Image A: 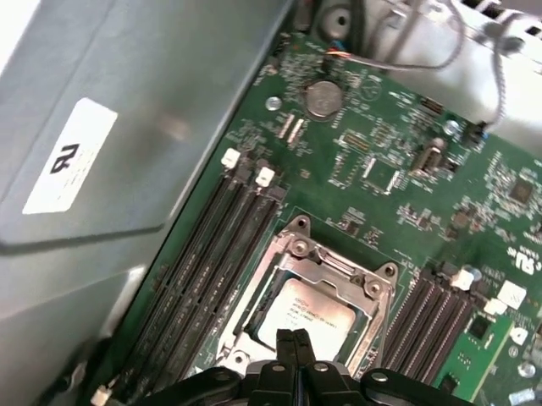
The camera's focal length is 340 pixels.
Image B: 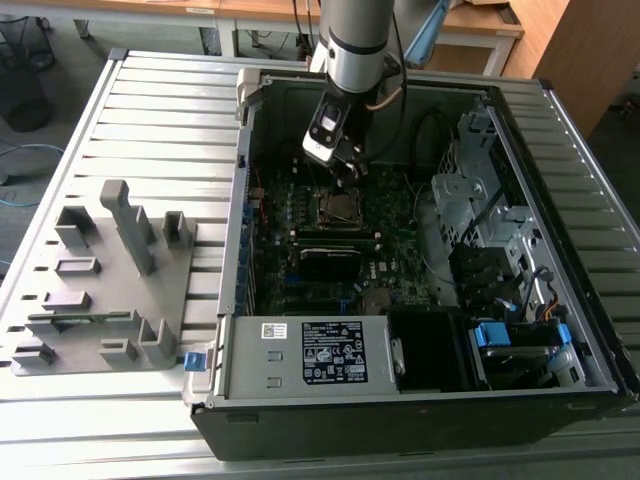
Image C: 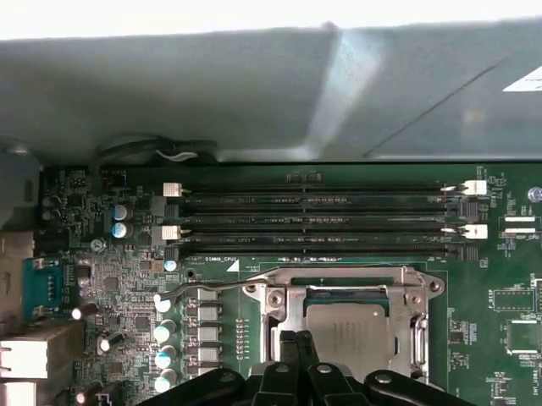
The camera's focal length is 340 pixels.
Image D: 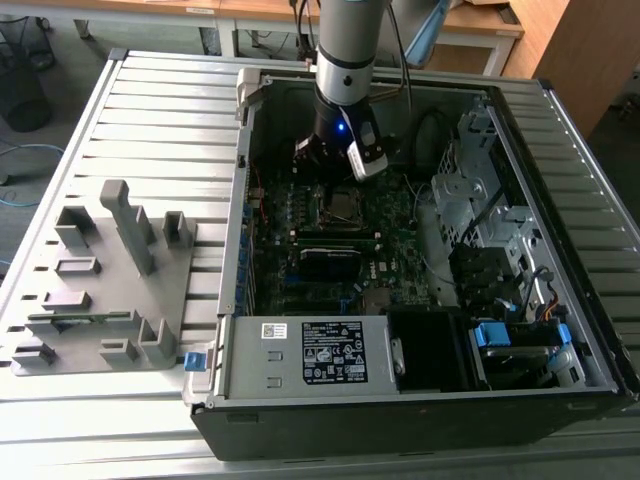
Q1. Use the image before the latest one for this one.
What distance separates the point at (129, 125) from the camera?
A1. 118 millimeters.

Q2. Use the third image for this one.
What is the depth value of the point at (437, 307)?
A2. 171 millimeters.

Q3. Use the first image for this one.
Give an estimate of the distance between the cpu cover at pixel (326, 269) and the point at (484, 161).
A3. 109 millimeters.

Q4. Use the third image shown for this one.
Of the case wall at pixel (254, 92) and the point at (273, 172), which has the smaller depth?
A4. The case wall at pixel (254, 92).

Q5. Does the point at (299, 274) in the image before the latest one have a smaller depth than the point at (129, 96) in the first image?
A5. No.

